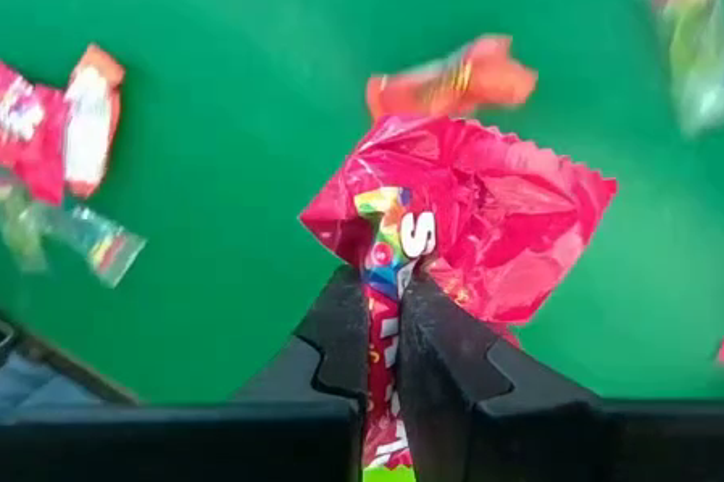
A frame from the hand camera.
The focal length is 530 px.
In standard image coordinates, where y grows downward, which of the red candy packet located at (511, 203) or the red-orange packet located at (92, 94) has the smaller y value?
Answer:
the red-orange packet
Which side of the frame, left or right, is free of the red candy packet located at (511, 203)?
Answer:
left
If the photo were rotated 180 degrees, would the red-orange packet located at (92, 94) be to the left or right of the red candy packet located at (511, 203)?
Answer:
right
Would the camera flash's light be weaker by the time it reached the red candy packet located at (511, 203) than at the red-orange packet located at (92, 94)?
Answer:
no
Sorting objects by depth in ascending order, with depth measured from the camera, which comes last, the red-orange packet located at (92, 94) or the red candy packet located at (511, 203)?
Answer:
the red-orange packet
